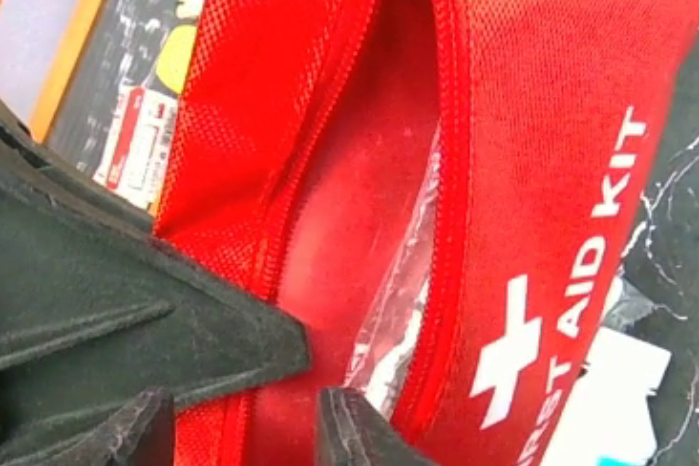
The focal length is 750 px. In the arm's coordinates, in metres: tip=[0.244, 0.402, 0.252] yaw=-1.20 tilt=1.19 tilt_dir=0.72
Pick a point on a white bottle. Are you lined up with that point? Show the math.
White bottle: pixel (602, 444)
Going straight down, the gripper lands at: (568, 423)
Offset right in the picture ≈ 0.012 m
Offset up in the picture ≈ -0.008 m
Picture right, in the arm's axes = (cos(yaw), sin(yaw)) = (cos(-1.20), sin(-1.20)) = (0.362, -0.932)
Picture up, in the arm's axes = (-sin(yaw), cos(yaw)) = (0.932, 0.362)
Move = offset right · picture right + offset up · picture up = 0.012 · (0.362, -0.932) + (-0.008) · (0.932, 0.362) = (-0.003, -0.014) m
New position = tip + move = (0.244, 0.402) + (-0.003, -0.014) = (0.241, 0.388) m
Distance to move = √((-0.003)² + (-0.014)²) = 0.014 m
Lined up (within 0.02 m)? 0.014 < 0.02, so yes
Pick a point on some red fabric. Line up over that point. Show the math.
Red fabric: pixel (373, 18)
Going straight down, the gripper lands at: (568, 423)
Offset right in the picture ≈ 0.036 m (as if seen from straight overhead; perspective puts the point's pixel left of the landing spot)
Offset up in the picture ≈ 0.066 m
Picture right, in the arm's axes = (cos(yaw), sin(yaw)) = (cos(-1.20), sin(-1.20)) = (0.362, -0.932)
Picture up, in the arm's axes = (-sin(yaw), cos(yaw)) = (0.932, 0.362)
Move = offset right · picture right + offset up · picture up = 0.036 · (0.362, -0.932) + 0.066 · (0.932, 0.362) = (0.075, -0.010) m
New position = tip + move = (0.244, 0.402) + (0.075, -0.010) = (0.319, 0.392) m
Distance to move = √(0.075² + (-0.010)²) = 0.076 m
Lined up before moving (within 0.02 m)? 0.076 ≥ 0.02, so no
